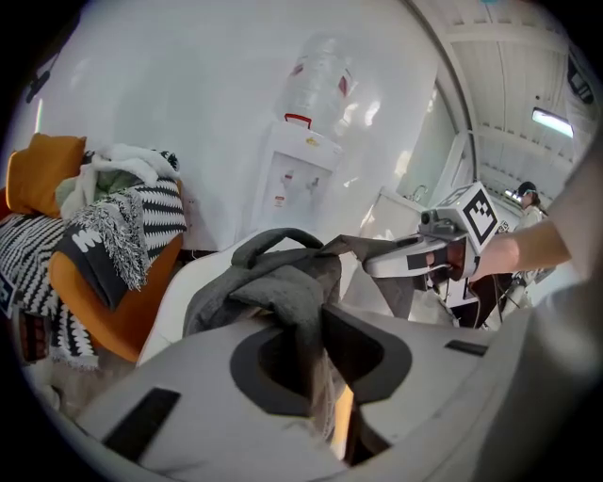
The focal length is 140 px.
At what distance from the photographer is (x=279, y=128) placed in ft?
1.19

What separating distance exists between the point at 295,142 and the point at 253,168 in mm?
352

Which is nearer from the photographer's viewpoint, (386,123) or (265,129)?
(265,129)

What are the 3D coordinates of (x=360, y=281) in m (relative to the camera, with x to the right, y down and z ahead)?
(0.202, 0.171, 0.524)

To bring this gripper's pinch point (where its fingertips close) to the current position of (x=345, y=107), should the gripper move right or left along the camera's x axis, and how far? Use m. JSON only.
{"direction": "right", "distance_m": 0.207}

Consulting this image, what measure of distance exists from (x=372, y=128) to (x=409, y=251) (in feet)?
3.43

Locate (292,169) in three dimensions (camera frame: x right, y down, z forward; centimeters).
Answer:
(-5.4, -23.0, 45.4)

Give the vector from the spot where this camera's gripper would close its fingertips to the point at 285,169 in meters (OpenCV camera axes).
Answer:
(-0.083, -0.279, 0.335)

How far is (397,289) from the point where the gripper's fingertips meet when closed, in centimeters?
12.8

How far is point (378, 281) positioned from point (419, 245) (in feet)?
0.23

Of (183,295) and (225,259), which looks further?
(225,259)

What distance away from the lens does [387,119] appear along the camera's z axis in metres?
0.78

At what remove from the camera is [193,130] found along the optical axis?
44.1 centimetres

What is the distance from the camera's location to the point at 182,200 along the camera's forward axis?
57.0cm

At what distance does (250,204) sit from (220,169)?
24.1 cm

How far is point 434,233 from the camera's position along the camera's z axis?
15.9 centimetres

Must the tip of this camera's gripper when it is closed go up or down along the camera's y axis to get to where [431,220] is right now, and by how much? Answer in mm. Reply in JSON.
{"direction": "up", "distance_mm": 78}

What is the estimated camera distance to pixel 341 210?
1.06 metres

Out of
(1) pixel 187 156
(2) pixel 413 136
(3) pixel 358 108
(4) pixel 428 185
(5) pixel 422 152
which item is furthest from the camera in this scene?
(4) pixel 428 185

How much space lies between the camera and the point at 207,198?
24.76 inches

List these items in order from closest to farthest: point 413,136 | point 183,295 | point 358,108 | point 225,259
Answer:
point 183,295 → point 225,259 → point 358,108 → point 413,136

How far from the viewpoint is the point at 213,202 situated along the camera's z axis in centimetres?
65.4

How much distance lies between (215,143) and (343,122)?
2.326 feet

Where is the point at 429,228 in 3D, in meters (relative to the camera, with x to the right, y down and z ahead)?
(0.180, -0.014, 0.175)

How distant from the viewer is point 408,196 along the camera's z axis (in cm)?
130.7

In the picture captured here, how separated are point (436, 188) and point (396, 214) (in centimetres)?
198.6

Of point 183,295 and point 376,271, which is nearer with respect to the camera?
point 376,271
